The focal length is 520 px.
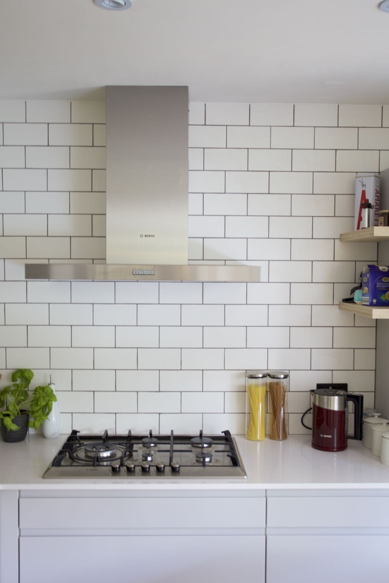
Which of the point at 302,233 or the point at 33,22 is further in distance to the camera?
the point at 302,233

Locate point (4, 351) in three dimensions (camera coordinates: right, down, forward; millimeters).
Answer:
(-905, 288, 2499)

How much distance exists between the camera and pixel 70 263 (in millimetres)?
2046

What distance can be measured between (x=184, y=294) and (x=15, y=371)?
89cm

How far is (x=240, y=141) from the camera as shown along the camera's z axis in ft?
8.15

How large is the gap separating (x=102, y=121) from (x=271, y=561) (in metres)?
2.01

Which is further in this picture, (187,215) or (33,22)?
(187,215)

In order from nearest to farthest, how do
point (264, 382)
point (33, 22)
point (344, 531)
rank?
point (33, 22) < point (344, 531) < point (264, 382)

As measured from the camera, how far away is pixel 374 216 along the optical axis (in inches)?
92.1

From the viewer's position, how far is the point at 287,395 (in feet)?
8.10

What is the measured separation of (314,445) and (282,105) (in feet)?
5.16

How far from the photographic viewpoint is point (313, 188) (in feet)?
8.20

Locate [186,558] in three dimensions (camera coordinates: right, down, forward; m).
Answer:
(-0.03, 0.99, 1.94)

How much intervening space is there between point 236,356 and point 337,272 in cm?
63

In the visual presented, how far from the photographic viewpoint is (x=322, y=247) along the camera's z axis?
8.23 ft

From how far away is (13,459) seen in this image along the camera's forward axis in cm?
217

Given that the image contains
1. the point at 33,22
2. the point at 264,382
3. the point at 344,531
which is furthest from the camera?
the point at 264,382

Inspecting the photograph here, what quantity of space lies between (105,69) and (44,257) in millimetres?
899

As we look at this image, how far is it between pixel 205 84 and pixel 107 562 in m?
1.94

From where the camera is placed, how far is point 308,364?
8.30ft

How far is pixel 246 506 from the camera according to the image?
1.95m

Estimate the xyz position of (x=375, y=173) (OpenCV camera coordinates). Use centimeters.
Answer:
(82, -54, 241)

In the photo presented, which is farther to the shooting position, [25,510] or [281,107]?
[281,107]
